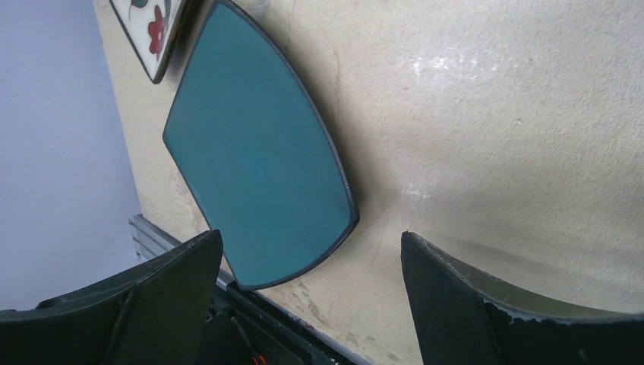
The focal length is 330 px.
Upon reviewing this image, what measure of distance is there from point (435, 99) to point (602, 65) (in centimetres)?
6.2

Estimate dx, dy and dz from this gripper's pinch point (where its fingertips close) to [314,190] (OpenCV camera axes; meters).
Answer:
(0.000, -0.020, 0.053)

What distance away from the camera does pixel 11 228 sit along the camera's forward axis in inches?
16.34

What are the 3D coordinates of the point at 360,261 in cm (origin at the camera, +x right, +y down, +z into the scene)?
(2.3, 5.3, 22.1)

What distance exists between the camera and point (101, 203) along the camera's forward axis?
0.48 meters

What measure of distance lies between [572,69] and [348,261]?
163 millimetres

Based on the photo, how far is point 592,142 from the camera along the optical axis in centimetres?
12.3

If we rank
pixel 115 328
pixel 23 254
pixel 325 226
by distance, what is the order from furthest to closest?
pixel 23 254 → pixel 325 226 → pixel 115 328

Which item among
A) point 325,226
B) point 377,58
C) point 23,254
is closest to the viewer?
point 377,58

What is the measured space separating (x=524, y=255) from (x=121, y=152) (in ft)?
1.73

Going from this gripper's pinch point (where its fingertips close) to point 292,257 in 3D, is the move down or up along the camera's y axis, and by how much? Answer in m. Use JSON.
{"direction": "down", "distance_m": 0.028}

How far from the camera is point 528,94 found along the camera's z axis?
0.13m

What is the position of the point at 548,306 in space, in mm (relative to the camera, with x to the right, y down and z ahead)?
(48, 26, 69)

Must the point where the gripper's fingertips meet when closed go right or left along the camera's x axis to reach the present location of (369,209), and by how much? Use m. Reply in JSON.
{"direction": "right", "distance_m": 0.034}

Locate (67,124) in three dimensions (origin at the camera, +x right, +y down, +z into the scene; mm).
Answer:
(-344, -79, 431)

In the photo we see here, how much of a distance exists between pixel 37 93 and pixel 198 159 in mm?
286

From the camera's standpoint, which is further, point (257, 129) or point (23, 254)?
point (23, 254)

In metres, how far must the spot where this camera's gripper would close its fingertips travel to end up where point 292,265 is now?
0.10

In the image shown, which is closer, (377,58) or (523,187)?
(523,187)

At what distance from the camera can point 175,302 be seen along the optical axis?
10.4 cm

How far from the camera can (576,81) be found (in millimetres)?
121

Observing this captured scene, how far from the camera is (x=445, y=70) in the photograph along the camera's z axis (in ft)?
0.49

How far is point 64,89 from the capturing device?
0.42m

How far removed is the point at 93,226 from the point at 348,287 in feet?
1.44

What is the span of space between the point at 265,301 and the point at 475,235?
0.23m

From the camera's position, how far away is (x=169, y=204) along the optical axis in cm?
41.8
